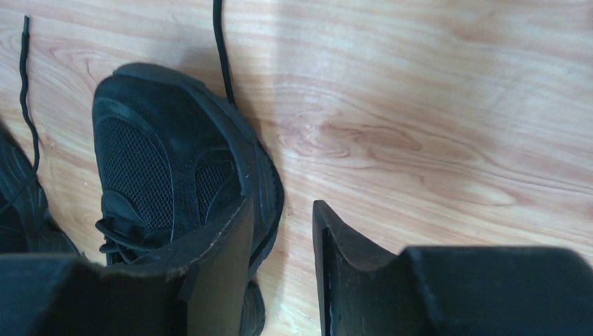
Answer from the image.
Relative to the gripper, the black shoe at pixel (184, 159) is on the left.
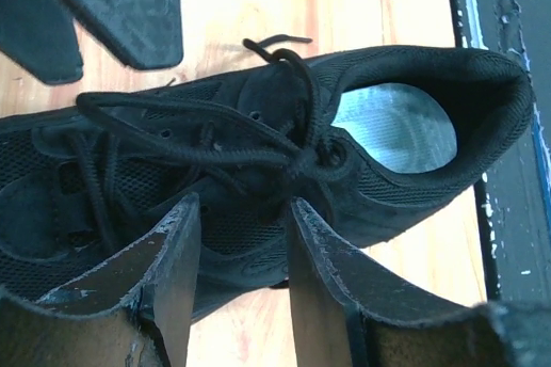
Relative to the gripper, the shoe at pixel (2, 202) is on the left.
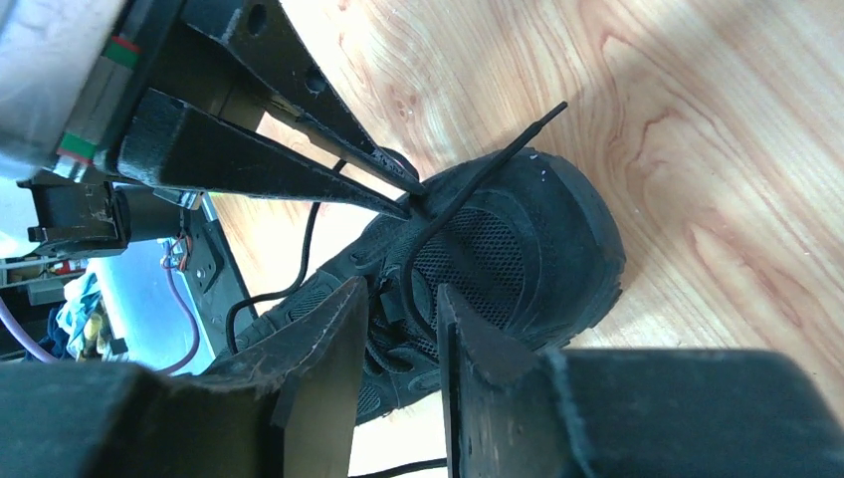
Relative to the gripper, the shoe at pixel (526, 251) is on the right.
